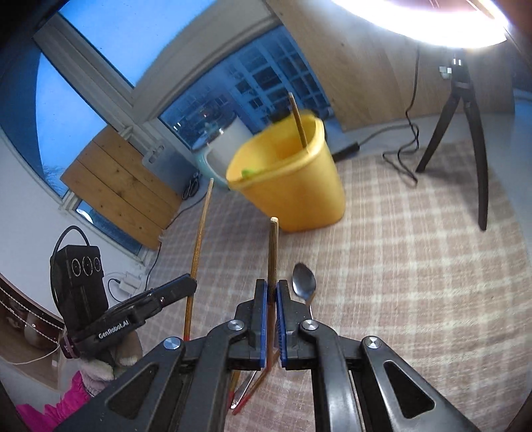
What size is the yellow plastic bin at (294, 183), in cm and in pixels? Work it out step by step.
Actual size ≈ 13.0 cm
Edge pixels: (240, 192), (333, 162)
Size in pixels = sqrt((333 - 240)^2 + (192 - 162)^2) = 98 px
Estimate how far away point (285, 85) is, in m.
0.48
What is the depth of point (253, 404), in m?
0.21
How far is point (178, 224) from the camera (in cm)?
64.8
